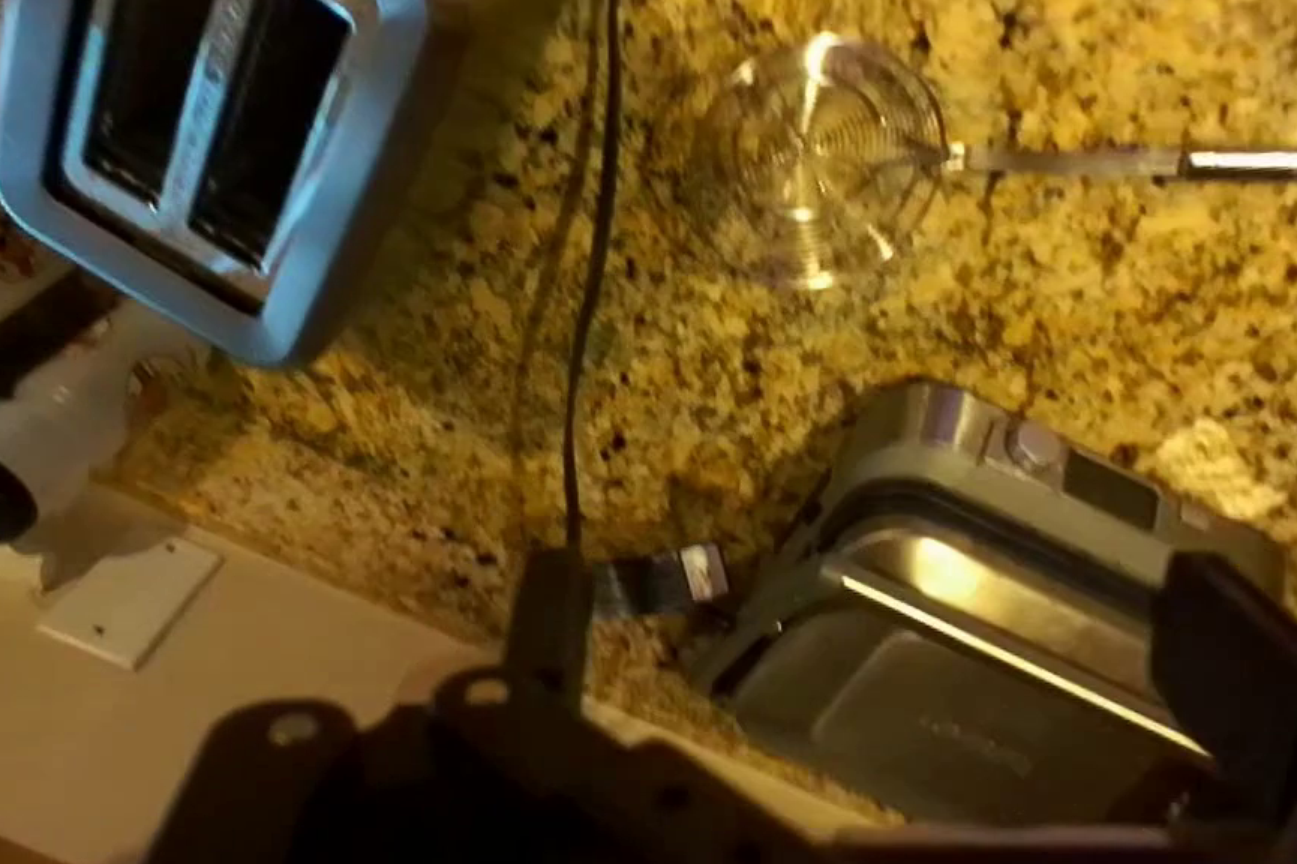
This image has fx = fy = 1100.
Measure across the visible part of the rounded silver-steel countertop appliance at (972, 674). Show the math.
True size: about 27.0 cm
Edge pixels: (904, 812), (1083, 451)
Size in pixels = sqrt((1083 - 904)^2 + (812 - 451)^2) = 403 px
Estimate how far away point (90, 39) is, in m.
0.488
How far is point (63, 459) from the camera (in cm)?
71.9
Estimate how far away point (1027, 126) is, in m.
0.599
